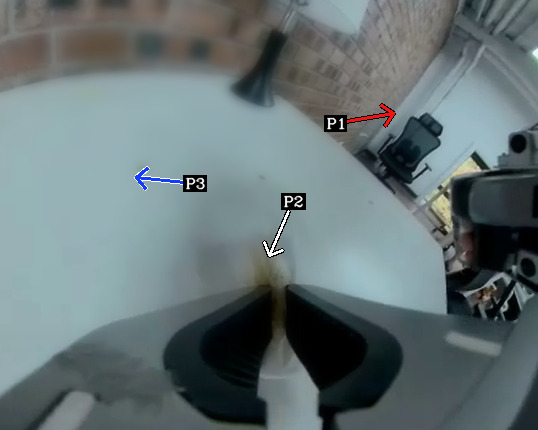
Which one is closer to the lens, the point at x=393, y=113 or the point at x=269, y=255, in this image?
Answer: point at x=269, y=255
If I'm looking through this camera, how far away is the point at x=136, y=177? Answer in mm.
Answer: 128
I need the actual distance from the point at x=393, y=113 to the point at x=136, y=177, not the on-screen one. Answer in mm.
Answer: 3447
